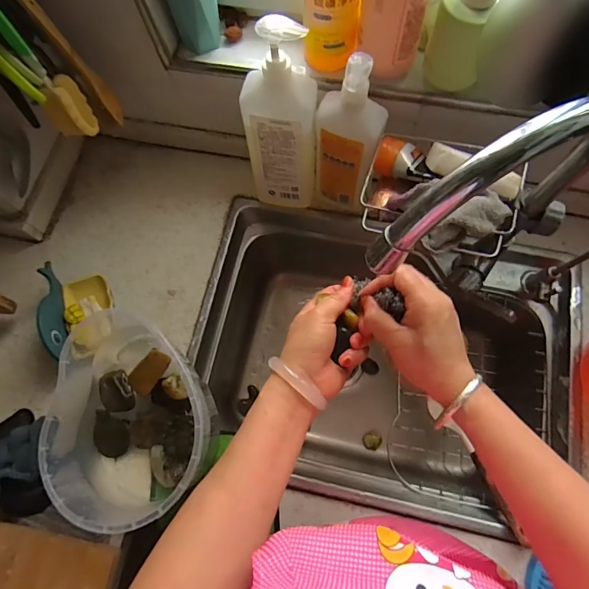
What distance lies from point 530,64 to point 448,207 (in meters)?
0.321

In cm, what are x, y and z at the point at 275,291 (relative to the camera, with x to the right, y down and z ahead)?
(-3.8, -0.6, 81.9)

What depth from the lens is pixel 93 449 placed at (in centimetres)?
54.8

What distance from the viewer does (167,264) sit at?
658 mm

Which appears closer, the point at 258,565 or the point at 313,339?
the point at 258,565

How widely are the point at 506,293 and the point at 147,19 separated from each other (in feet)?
2.147

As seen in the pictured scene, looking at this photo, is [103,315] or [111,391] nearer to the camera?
[111,391]

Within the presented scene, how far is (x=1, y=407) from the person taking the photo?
0.603 meters

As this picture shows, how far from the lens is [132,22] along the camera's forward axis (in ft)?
1.715

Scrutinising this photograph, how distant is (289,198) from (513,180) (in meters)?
0.330

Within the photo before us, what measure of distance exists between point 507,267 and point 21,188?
76.3 cm

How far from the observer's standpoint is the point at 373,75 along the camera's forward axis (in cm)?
51.9

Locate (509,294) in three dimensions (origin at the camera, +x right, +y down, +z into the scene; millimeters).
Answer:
(348, 0, 644)

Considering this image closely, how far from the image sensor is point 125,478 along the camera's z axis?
1.799 feet

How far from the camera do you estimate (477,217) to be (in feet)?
1.431

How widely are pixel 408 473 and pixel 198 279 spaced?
50.9 centimetres

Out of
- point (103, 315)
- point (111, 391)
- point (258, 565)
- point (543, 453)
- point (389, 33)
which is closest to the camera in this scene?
point (258, 565)

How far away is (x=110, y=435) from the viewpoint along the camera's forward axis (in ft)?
1.809

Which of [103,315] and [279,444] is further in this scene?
[103,315]

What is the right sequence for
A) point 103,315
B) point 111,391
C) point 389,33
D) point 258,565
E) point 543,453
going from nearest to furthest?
1. point 258,565
2. point 543,453
3. point 389,33
4. point 111,391
5. point 103,315

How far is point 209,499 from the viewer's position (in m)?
0.313

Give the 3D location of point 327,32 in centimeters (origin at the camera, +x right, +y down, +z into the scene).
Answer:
(4.0, -32.0, 48.2)

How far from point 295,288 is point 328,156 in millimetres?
327
